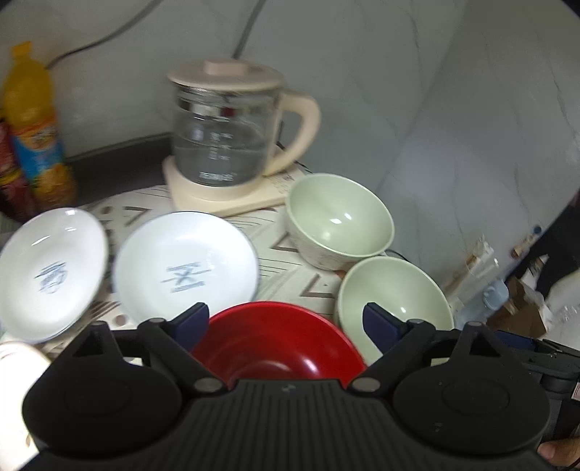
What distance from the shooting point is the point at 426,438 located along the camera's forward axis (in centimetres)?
3.8

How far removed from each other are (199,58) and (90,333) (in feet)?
1.415

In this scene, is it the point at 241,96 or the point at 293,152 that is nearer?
the point at 241,96

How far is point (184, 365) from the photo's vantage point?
0.067 metres

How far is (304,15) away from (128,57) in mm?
309

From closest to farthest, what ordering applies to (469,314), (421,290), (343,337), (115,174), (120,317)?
(343,337) → (120,317) → (421,290) → (115,174) → (469,314)

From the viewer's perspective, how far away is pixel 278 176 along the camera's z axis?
0.435 metres

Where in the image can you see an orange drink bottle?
(33, 127)

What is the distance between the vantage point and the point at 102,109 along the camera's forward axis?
1.049ft

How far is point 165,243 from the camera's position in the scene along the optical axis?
1.058 feet

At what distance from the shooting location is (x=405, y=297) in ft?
1.051

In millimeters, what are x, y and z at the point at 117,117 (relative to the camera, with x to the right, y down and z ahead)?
(-278, -203, 346)

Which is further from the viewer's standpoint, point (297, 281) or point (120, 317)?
point (297, 281)

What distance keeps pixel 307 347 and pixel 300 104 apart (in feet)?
0.976

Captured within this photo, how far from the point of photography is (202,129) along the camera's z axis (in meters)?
0.290

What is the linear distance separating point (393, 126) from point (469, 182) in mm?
303

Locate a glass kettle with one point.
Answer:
[225, 138]

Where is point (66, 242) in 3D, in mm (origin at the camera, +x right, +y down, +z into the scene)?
(-314, 3, 290)

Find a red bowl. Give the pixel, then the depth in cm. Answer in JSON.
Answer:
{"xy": [276, 341], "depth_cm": 24.5}

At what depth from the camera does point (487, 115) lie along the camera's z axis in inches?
22.18
